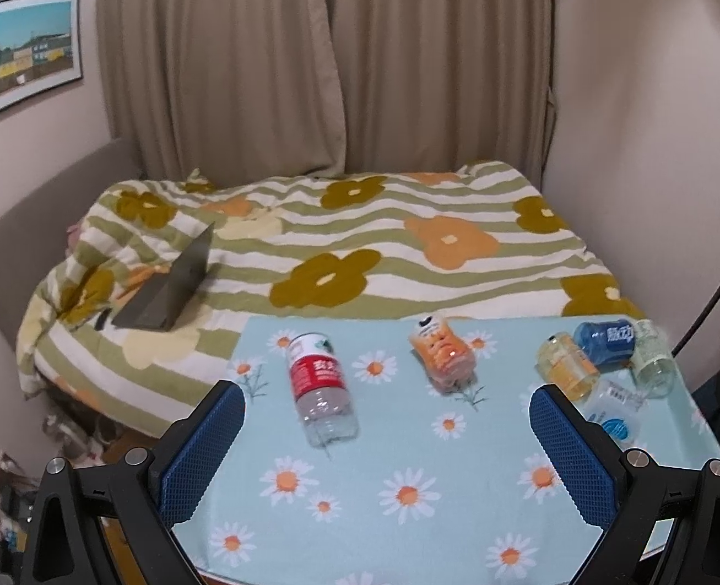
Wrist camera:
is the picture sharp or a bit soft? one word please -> soft
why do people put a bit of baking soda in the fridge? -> to absorb bad smells
Is the daisy-print tablecloth at <408, 496> nearer to the camera than the orange bottle at <442, 357>, or the other way round? -> the daisy-print tablecloth
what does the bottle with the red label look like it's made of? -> it looks like it's made of clear plastic.
How far from the camera would you say the surface at <102, 379> is? -> 27.7 in
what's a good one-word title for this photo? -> bedroom
whats closer to the camera the spot at <615, 413> or the surface at <404, 284> -> the spot at <615, 413>
